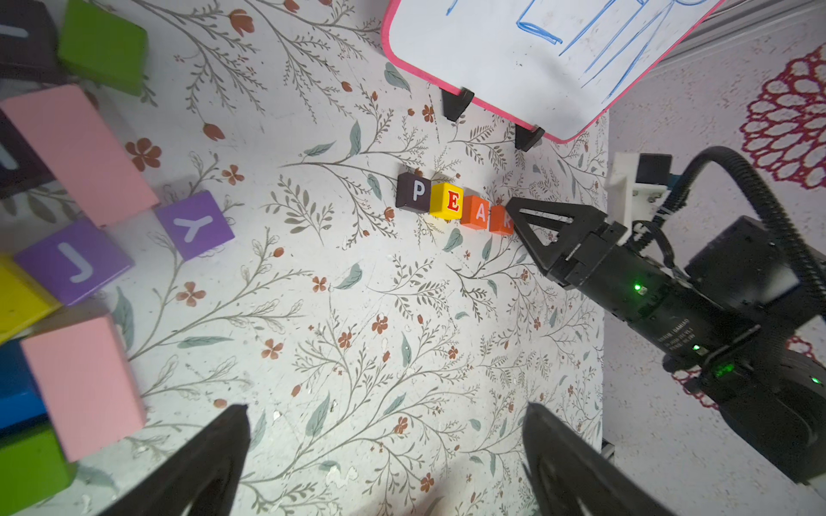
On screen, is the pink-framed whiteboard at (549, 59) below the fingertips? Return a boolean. False
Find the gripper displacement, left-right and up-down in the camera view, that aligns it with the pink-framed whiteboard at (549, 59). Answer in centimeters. Right by 15.7 cm; up by 12.2 cm
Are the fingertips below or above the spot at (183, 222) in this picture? Below
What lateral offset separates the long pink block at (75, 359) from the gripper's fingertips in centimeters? Left by 15.4 cm
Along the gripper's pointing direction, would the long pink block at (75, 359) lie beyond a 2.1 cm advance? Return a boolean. True
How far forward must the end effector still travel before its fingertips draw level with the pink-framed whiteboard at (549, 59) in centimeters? 27.9 cm
